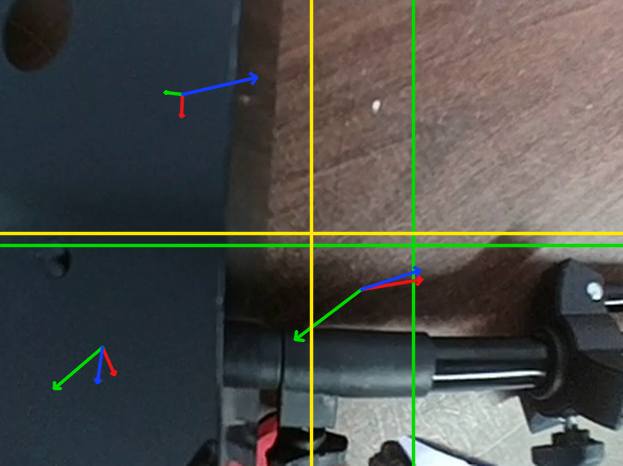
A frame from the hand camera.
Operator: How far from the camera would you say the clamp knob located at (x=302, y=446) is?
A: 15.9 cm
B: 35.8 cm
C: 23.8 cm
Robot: A
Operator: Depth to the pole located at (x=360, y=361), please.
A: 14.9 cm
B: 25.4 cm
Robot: A
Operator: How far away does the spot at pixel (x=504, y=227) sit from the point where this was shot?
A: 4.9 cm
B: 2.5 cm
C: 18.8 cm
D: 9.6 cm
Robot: C
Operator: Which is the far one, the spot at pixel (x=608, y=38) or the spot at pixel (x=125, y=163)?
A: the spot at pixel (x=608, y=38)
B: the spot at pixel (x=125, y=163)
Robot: A
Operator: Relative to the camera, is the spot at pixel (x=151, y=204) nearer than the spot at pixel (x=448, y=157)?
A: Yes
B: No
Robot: A
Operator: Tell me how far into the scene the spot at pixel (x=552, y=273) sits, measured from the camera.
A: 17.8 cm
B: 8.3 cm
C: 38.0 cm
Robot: A
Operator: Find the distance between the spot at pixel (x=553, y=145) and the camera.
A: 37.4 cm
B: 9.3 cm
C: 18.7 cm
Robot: C
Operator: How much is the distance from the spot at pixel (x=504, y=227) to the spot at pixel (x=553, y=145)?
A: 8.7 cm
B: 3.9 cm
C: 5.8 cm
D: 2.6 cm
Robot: B
